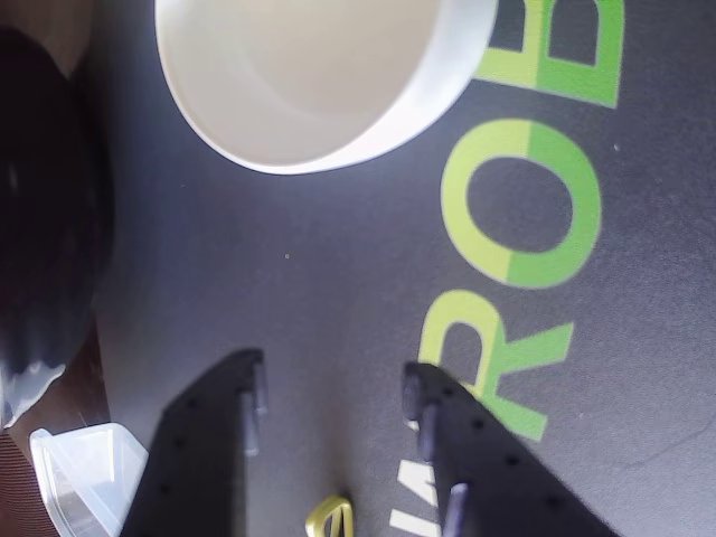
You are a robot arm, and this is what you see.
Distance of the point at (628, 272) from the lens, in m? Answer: 0.115
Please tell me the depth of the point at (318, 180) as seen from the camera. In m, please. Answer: 0.155
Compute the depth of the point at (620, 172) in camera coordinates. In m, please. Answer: 0.109
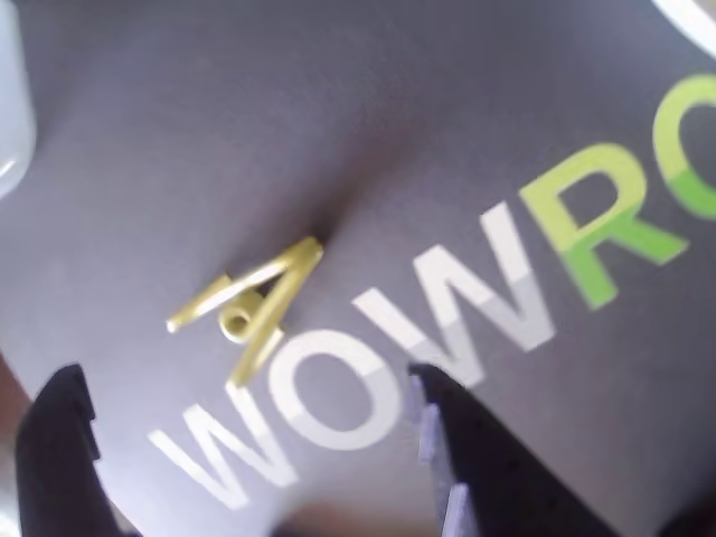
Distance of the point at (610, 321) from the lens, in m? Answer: 0.141
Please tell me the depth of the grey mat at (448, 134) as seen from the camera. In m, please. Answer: 0.121
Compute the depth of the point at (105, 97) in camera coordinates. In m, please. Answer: 0.142
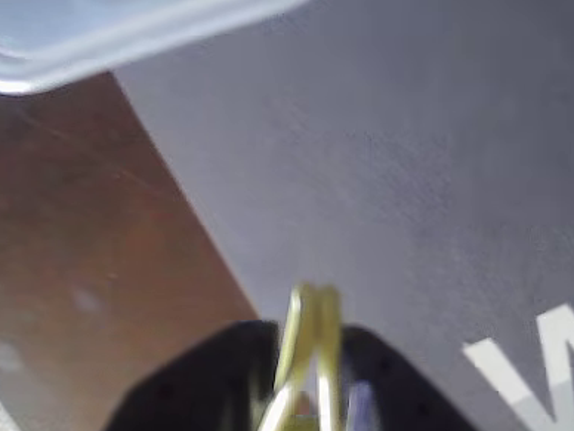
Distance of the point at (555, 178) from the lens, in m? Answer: 0.167
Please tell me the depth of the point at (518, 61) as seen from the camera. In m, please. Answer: 0.156
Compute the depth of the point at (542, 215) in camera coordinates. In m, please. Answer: 0.174
